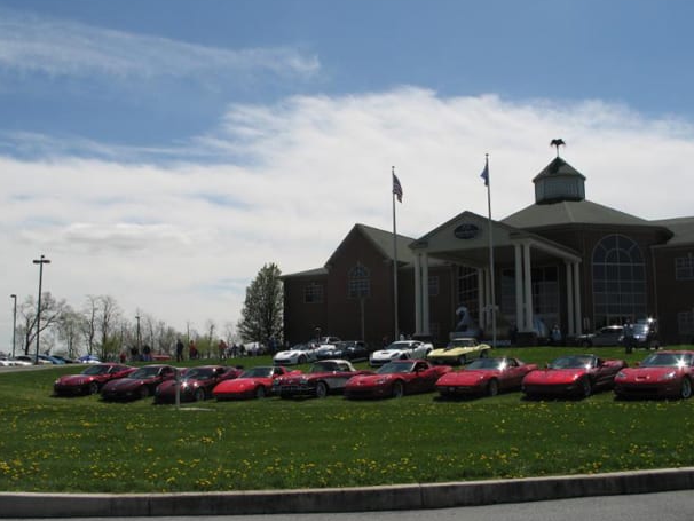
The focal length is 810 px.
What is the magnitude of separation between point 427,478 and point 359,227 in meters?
62.2

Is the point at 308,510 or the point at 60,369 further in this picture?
the point at 60,369

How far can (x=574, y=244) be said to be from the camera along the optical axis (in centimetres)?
5719

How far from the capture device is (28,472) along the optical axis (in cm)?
1093

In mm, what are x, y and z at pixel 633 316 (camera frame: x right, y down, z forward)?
(20276, 3968, 57441)

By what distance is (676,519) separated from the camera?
8.32m

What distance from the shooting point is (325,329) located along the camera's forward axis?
74.0m

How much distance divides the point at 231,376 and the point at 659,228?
132 ft

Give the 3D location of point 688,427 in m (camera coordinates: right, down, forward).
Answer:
(5.79, 2.83, 13.76)

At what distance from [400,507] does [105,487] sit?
3.60 metres

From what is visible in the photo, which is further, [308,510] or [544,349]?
[544,349]

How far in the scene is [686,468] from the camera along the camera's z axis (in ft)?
32.8

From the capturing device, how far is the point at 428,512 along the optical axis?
9.11m

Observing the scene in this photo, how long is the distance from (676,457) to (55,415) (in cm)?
1522

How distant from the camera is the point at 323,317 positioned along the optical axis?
7463cm

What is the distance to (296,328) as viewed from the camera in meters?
76.3

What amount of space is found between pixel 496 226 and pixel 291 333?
100 feet

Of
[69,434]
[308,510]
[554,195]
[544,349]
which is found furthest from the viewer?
[554,195]

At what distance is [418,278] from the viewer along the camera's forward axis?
55.7 m

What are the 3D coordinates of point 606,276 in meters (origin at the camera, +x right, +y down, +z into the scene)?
(18.24, 1.13, 57.18)

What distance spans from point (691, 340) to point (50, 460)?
2025 inches

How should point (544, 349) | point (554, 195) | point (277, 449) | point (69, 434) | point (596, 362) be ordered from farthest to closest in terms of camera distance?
1. point (554, 195)
2. point (544, 349)
3. point (596, 362)
4. point (69, 434)
5. point (277, 449)

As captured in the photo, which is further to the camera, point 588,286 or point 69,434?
point 588,286
